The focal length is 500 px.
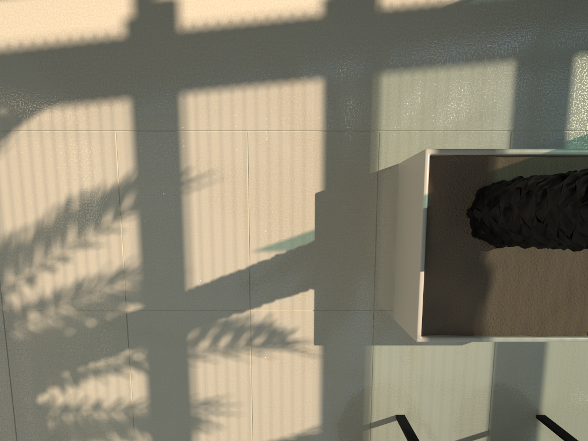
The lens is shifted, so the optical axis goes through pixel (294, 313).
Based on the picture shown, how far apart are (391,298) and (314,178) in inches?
36.2

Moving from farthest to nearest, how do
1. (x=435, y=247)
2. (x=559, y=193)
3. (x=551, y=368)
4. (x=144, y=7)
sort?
(x=551, y=368) → (x=144, y=7) → (x=435, y=247) → (x=559, y=193)

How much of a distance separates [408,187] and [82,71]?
6.87ft

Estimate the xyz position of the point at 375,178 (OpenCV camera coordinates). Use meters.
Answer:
(0.51, -0.85, 3.17)

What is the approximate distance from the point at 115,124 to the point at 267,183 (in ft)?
3.30

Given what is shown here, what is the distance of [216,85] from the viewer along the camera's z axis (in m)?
3.07

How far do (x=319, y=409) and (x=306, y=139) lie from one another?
5.83ft

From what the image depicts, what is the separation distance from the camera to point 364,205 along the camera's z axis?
10.5 ft

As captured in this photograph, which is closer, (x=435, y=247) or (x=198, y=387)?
(x=435, y=247)

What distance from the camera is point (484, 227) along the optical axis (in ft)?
7.97

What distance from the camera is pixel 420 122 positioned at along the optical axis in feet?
10.2

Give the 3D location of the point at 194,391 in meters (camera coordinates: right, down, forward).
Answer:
(-0.68, 0.53, 3.42)

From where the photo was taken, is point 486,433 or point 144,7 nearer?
point 144,7

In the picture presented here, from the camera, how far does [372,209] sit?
10.5ft

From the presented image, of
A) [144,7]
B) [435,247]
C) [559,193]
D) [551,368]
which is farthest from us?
[551,368]

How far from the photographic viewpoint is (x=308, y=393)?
11.2ft

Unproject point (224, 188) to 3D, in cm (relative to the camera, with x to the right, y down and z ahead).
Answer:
(-44, -79, 318)

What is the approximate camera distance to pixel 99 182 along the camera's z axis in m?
3.17

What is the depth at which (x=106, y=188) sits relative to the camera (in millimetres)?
3176

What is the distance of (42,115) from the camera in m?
3.10

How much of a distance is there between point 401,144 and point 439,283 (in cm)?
102

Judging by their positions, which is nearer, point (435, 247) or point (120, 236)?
point (435, 247)

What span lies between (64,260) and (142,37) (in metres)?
1.46
